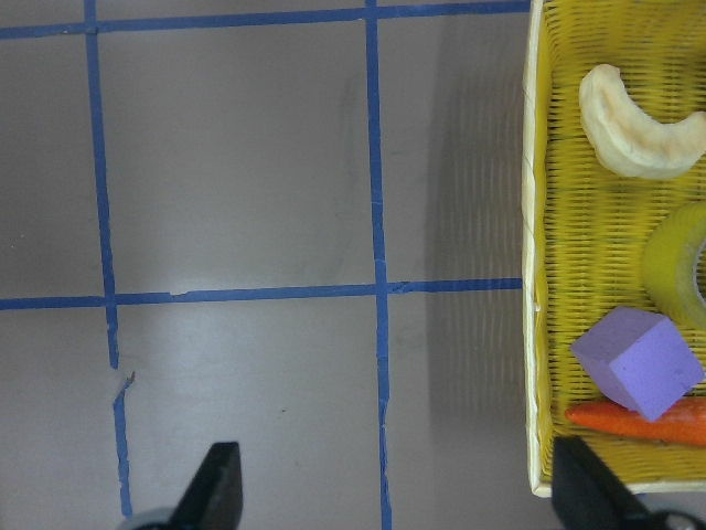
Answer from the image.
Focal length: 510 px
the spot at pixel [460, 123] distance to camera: 448 millimeters
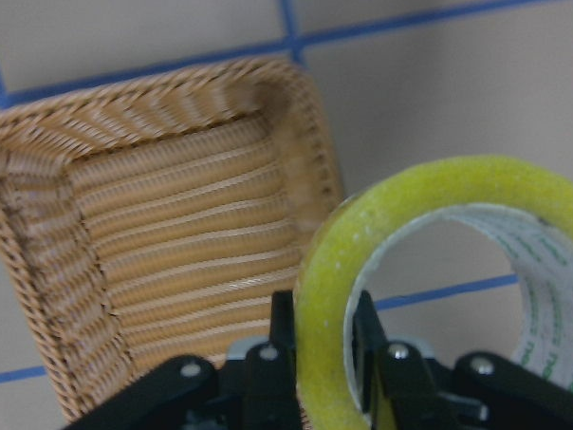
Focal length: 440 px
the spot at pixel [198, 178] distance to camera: 356 millimeters
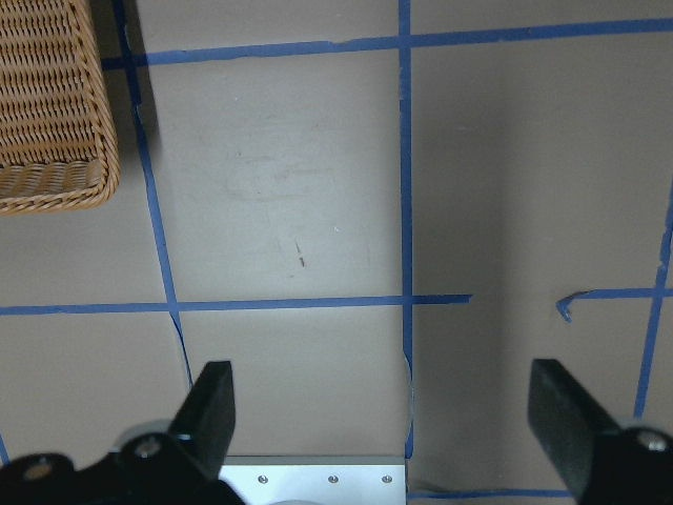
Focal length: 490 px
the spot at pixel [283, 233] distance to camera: 465 millimeters
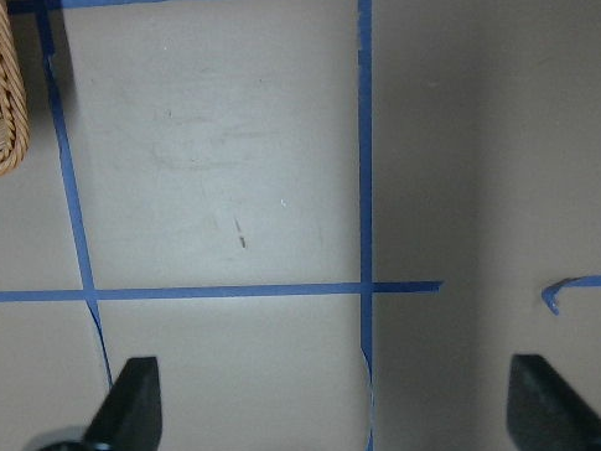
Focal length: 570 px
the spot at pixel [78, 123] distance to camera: 449 millimeters
